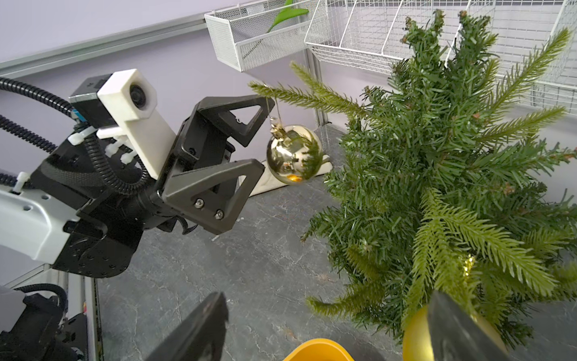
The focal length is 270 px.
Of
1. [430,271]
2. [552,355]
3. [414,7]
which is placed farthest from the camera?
[414,7]

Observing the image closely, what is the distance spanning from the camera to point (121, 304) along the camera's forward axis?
58.2 cm

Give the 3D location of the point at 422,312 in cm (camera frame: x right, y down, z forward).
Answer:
(8.8, 7.9, 17.2)

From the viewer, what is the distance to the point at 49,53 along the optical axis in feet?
1.785

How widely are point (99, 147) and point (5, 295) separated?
1.194ft

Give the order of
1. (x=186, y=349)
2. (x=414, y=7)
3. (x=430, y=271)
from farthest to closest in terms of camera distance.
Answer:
(x=414, y=7) → (x=430, y=271) → (x=186, y=349)

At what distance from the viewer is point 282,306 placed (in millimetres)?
489

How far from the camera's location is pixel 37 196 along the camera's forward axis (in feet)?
0.858

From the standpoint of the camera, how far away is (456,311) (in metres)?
0.079

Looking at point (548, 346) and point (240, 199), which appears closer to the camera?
point (240, 199)

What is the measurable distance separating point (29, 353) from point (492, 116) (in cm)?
61.7

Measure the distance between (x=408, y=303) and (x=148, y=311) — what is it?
1.697ft

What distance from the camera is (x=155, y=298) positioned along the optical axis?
22.58 inches

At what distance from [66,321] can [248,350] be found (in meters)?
0.366

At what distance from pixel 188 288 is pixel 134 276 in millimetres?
141

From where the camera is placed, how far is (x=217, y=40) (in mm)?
648

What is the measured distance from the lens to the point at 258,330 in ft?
1.546

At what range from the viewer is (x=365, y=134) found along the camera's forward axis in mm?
234

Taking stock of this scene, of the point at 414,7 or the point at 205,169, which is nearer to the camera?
the point at 205,169

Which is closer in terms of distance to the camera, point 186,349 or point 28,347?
point 186,349

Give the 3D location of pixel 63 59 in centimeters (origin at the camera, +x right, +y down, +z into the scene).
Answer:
(-41.7, -21.5, 55.5)

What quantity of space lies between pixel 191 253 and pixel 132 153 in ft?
1.435

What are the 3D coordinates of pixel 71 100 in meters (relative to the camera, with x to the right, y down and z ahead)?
(-0.147, -0.053, 0.204)
